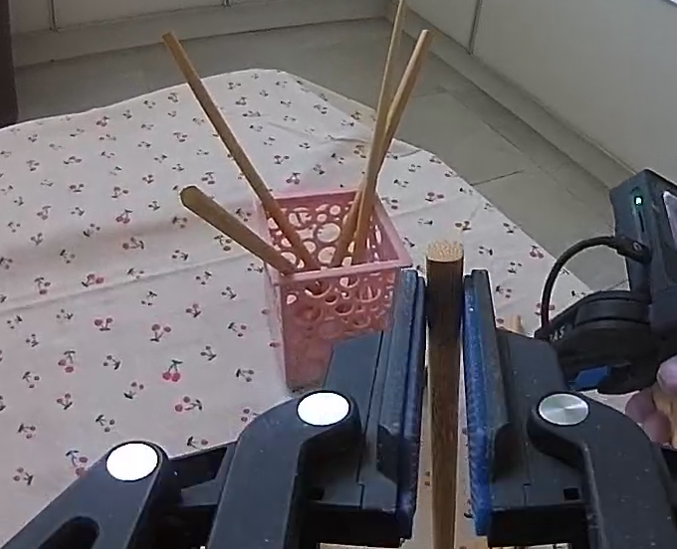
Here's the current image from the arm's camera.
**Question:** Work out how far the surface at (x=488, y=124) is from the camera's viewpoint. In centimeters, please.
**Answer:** 116.1 cm.

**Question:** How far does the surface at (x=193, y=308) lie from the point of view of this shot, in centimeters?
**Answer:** 43.7 cm.

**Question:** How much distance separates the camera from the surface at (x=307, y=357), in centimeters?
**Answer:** 37.4 cm.

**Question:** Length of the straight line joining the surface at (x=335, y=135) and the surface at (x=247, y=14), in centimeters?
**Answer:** 89.8 cm.

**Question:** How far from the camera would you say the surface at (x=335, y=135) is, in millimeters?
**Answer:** 593 mm.

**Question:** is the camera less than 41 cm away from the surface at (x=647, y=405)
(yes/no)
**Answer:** Yes.

